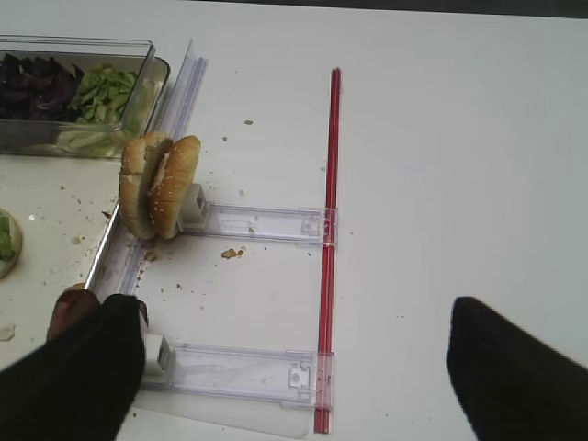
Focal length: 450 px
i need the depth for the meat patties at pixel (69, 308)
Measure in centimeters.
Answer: about 29.7 cm
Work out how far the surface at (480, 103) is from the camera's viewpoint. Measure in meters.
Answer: about 0.506 m
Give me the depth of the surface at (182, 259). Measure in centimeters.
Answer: about 38.7 cm
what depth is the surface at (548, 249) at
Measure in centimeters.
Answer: about 39.7 cm
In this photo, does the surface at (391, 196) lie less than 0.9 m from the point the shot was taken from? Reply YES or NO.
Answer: YES
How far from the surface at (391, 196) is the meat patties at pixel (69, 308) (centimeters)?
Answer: about 28.5 cm
